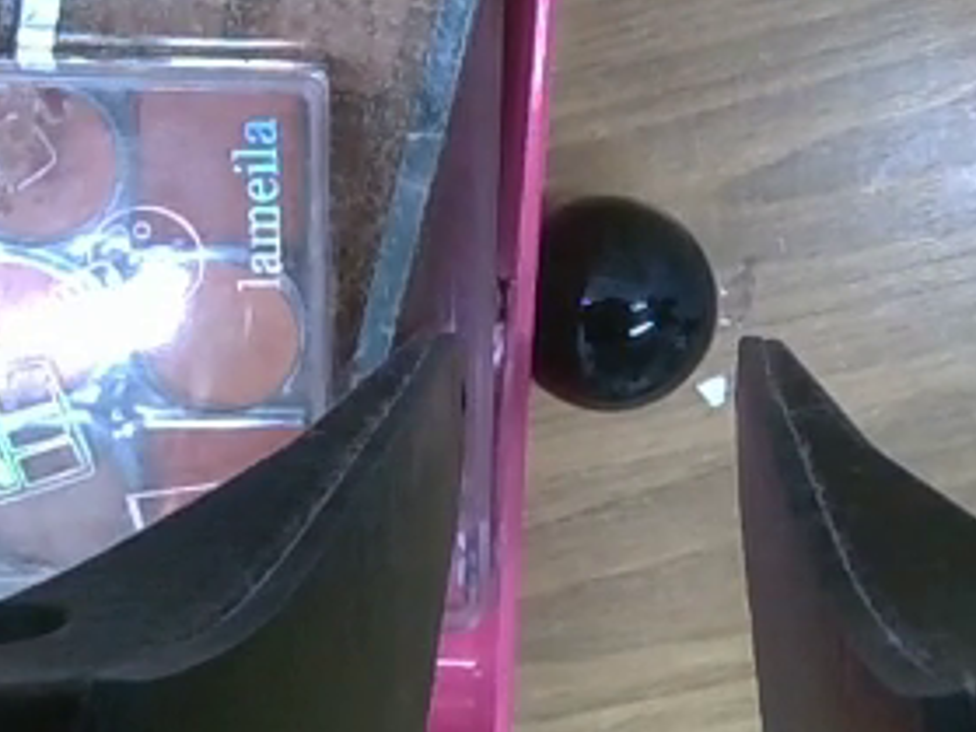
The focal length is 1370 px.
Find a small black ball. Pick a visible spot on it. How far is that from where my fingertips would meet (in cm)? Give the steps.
Where the fingertips would meet: pixel (597, 368), depth ≈ 14.9 cm
Small black ball: pixel (627, 285), depth ≈ 18.5 cm
Forward = object depth - fingertip depth = 18.5 - 14.9 = 3.6 cm
Right of the fingertips ≈ 0.3 cm
Down from the fingertips ≈ -0.7 cm
Straight-line distance = sqrt(forward^2 + right^2 + down^2) = sqrt(3.6^2 + 0.3^2 + (-0.7)^2) = 3.7 cm
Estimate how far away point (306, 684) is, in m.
0.083
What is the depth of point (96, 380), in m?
0.163
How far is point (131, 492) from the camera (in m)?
0.168
